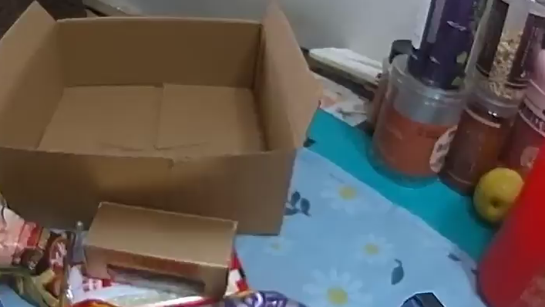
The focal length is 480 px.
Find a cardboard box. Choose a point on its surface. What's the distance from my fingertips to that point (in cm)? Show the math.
Where the fingertips would meet: at (208, 285), depth ~ 12.9 cm
Cardboard box: at (163, 242), depth ~ 31.2 cm
Ahead = object depth - fingertip depth = 31.2 - 12.9 = 18.3 cm
Right of the fingertips ~ -2.8 cm
Down from the fingertips ~ 2.2 cm
Distance = sqrt(ahead**2 + right**2 + down**2) = sqrt(18.3**2 + (-2.8)**2 + 2.2**2) = 18.6 cm
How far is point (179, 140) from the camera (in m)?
0.471
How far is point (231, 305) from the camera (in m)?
0.279
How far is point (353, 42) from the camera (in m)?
0.669
